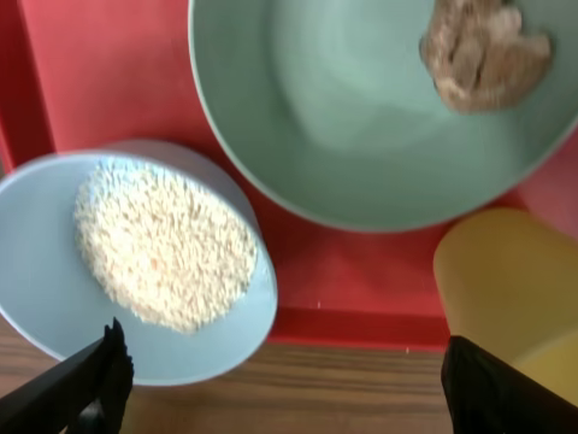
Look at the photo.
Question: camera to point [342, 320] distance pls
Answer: 22.2cm

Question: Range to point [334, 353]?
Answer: 24.5cm

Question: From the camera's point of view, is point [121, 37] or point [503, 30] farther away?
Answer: Point [121, 37]

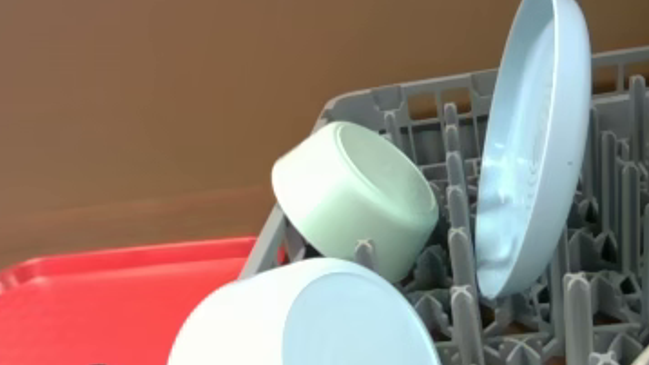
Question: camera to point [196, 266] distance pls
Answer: 53.6cm

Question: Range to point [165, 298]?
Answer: 49.9cm

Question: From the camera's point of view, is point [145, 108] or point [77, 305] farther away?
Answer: Point [145, 108]

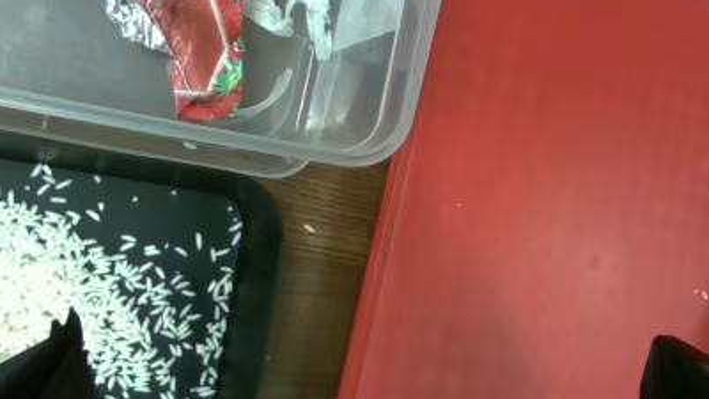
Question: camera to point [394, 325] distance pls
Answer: 30.1cm

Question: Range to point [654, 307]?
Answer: 36.3cm

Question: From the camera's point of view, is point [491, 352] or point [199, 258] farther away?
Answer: Point [491, 352]

